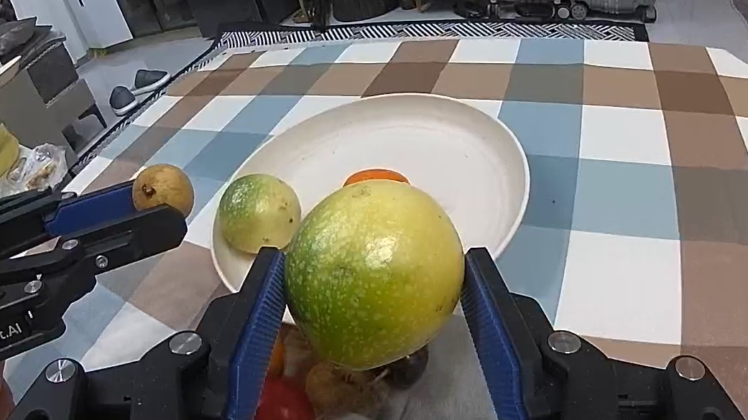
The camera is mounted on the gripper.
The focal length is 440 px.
[request] For a loop over y counting up from 0 in top-left-origin pixel coordinates, which is reached first, the red tomato located at <286, 414> or the green-yellow fruit located at <374, 275>?
[reply] the green-yellow fruit
[request] Turn the image a quarter turn counterclockwise. Which of the red tomato located at <286, 414> or the green-yellow fruit located at <374, 275> would then be further right?
[reply] the red tomato
